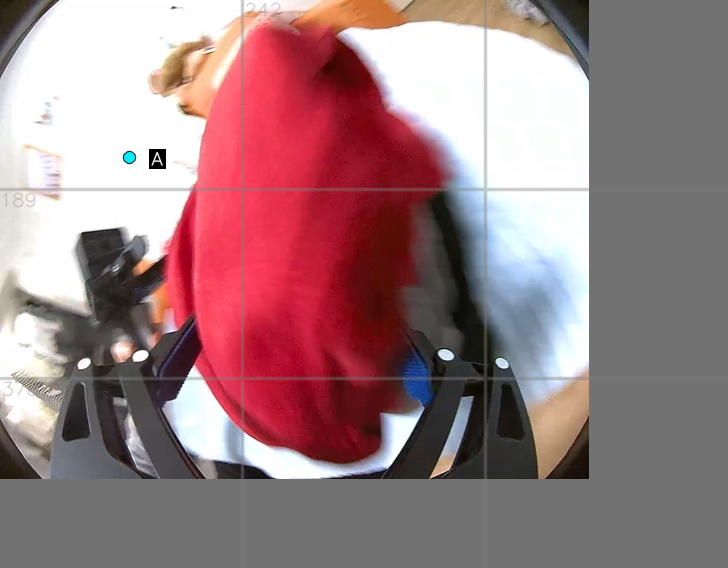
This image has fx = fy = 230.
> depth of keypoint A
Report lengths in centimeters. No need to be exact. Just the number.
102
